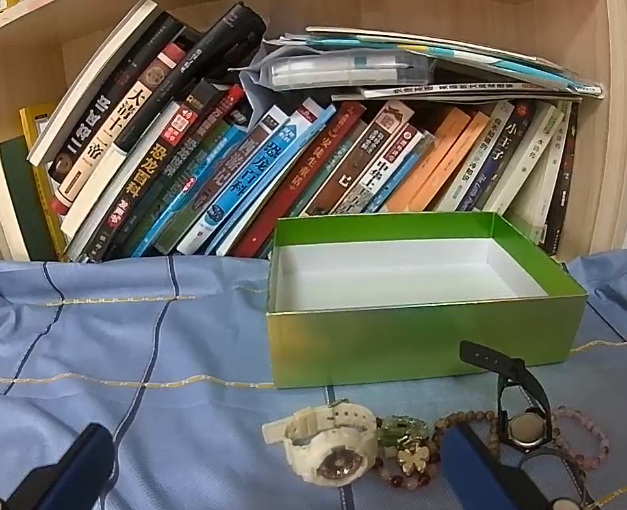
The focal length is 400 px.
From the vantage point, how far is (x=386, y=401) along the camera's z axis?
29.4 centimetres

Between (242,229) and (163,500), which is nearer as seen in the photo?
(163,500)

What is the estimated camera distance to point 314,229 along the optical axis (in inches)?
18.51

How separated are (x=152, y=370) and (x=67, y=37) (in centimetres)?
55.3

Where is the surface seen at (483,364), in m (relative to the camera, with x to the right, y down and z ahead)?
(0.105, 0.063, 0.222)

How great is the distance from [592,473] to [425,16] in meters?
0.620

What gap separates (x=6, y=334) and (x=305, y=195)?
41.1cm

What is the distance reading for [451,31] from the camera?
1.776ft

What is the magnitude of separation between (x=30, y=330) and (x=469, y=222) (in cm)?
55.9

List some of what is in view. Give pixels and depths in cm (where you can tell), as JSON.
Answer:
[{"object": "white watch", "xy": [332, 448], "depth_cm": 21.6}, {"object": "open green box", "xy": [420, 341], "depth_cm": 29.5}, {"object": "black watch", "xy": [524, 412], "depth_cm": 26.6}, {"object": "green bead bracelet", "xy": [401, 430]}, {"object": "blue checked cloth", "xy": [82, 393], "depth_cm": 29.9}]

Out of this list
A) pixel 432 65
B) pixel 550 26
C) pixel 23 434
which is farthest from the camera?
pixel 550 26

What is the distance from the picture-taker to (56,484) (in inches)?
2.49

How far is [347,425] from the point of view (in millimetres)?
236

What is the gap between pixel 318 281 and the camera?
18.67 inches

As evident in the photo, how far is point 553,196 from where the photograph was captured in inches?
18.69

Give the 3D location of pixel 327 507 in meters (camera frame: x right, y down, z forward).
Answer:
(0.011, 0.154, 0.212)

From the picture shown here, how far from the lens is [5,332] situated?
1.243 ft

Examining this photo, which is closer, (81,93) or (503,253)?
(81,93)
